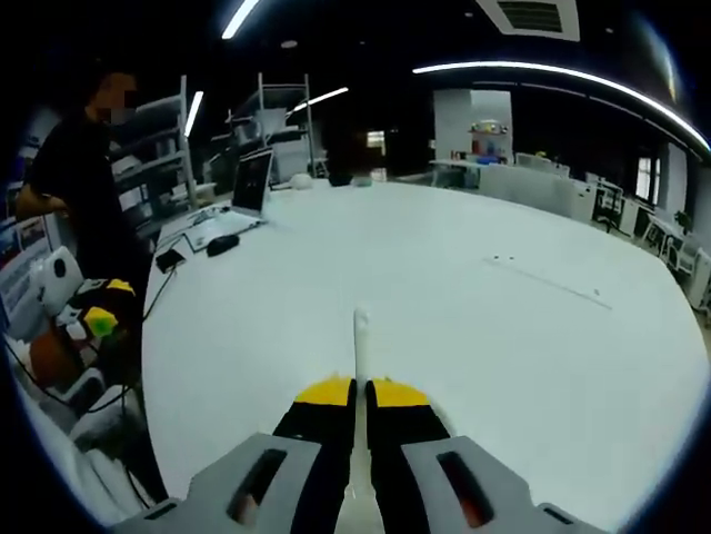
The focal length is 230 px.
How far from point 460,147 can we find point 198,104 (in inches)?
223.92

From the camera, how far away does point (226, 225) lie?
0.716 m

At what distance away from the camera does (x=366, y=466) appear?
13.3cm

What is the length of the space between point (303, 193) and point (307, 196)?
0.119 metres

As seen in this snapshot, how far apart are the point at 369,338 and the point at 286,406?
12.3 centimetres

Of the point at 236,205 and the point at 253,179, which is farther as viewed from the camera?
the point at 236,205

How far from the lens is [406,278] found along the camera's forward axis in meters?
0.374

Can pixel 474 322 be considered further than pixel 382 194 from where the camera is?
No

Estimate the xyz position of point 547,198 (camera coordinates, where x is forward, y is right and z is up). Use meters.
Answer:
(0.754, 0.815, 0.307)

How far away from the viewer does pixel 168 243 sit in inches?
28.09

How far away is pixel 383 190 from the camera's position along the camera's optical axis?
3.361 feet

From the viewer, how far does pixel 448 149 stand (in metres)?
4.848

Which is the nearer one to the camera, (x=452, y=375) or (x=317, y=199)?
(x=452, y=375)

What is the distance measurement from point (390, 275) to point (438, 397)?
22.8 centimetres

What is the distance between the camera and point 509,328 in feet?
0.818

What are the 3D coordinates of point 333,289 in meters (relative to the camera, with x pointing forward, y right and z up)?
(0.360, -0.042, -0.032)

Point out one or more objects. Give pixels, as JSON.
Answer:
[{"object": "thin white spoon", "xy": [360, 334]}]

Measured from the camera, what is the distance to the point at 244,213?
0.786m
